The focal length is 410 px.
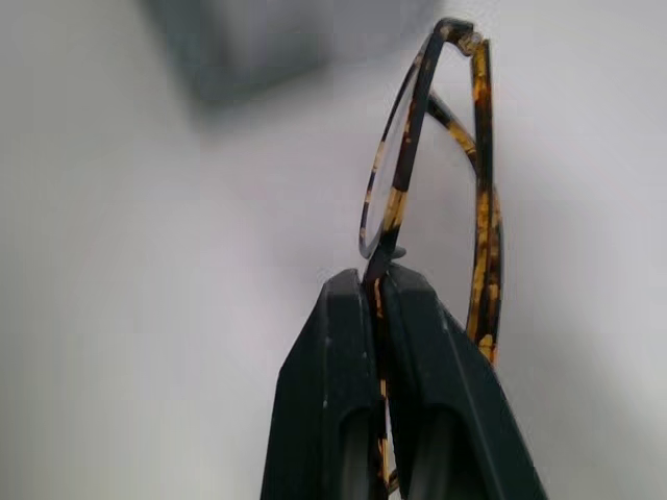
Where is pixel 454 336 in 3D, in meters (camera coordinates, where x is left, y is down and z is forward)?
(-0.021, 0.015, 0.068)

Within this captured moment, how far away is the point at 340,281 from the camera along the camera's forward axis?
84mm

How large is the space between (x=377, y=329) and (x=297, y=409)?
2.5cm

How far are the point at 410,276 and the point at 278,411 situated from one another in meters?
0.037

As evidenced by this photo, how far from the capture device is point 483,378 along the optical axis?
0.206 ft

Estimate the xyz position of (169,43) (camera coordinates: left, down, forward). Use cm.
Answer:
(7.3, -9.4, 18.8)

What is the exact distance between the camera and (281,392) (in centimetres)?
6.5

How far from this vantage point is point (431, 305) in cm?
7.3

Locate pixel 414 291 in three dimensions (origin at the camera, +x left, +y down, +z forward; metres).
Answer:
(-0.016, 0.008, 0.076)

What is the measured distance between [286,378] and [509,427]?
0.034 m

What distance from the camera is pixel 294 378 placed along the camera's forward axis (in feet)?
0.214

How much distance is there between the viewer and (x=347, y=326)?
0.228ft

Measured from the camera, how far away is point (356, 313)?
72 millimetres

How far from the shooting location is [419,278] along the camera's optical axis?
81 millimetres

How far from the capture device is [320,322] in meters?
0.072
